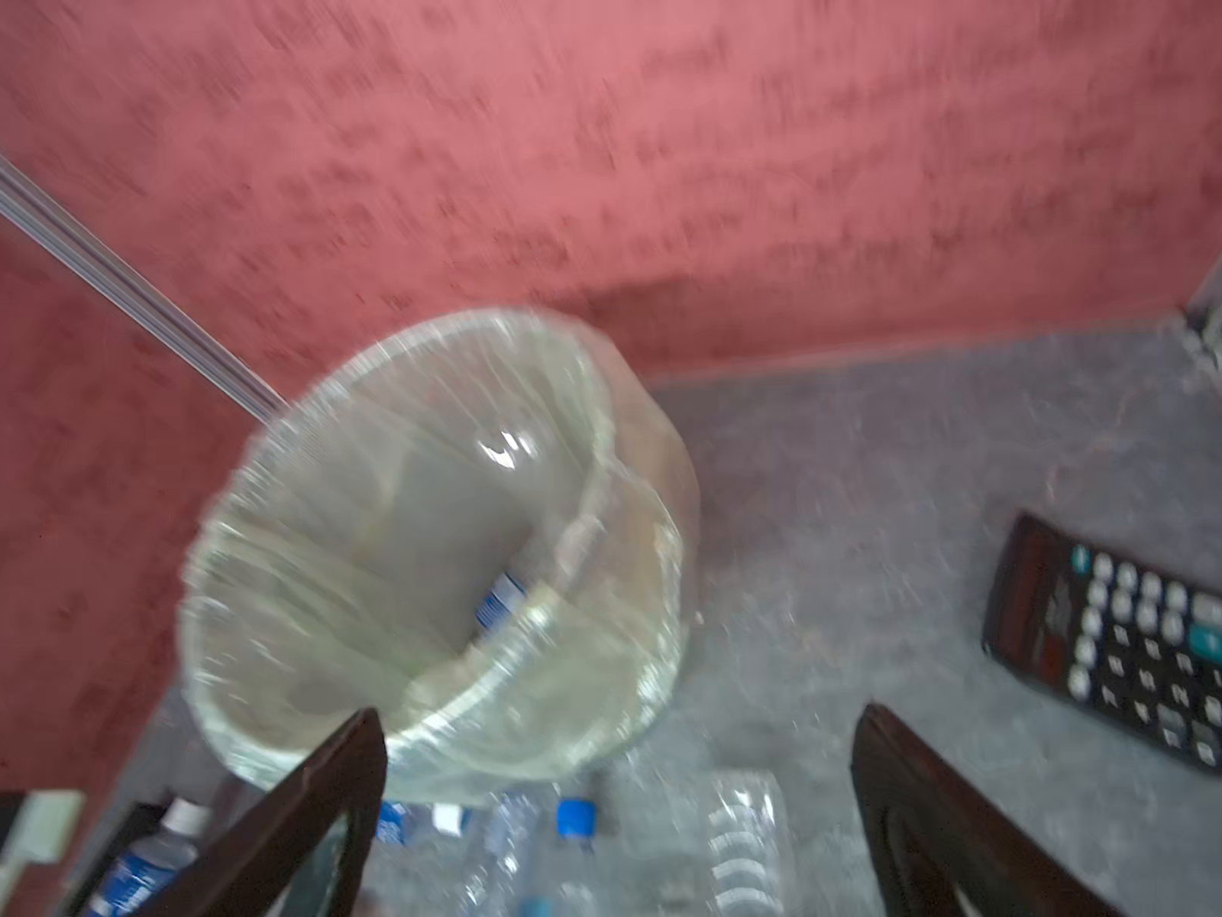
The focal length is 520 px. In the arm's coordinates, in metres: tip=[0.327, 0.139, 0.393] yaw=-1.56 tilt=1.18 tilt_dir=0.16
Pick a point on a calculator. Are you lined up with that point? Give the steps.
Calculator: pixel (1116, 635)
Going straight down, the gripper lands at: (789, 868)
Gap right in the image ≈ 0.249 m
Gap up in the image ≈ 0.118 m
Image right, in the arm's axes = (cos(yaw), sin(yaw)) = (cos(-1.56), sin(-1.56)) = (0.011, -1.000)
Image up, in the arm's axes = (-sin(yaw), cos(yaw)) = (1.000, 0.011)
Move = gap right × image right + gap up × image up = 0.249 × (0.011, -1.000) + 0.118 × (1.000, 0.011) = (0.121, -0.248) m
New position = tip + move = (0.327, 0.139) + (0.121, -0.248) = (0.448, -0.109) m
Length of the move = √(0.121² + (-0.248)²) = 0.276 m
Lined up (within 0.02 m)? 0.276 ≥ 0.02, so no
